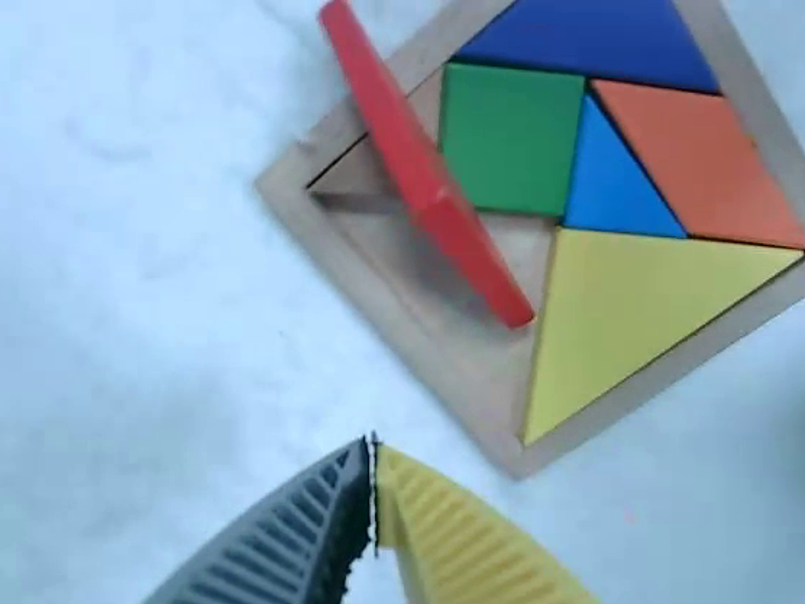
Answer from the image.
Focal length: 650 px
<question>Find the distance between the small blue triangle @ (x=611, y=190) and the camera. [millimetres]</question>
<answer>Approximately 178 mm.</answer>
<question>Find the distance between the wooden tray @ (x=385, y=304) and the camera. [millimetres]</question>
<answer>Approximately 198 mm.</answer>
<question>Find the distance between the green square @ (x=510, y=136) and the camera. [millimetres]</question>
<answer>Approximately 172 mm.</answer>
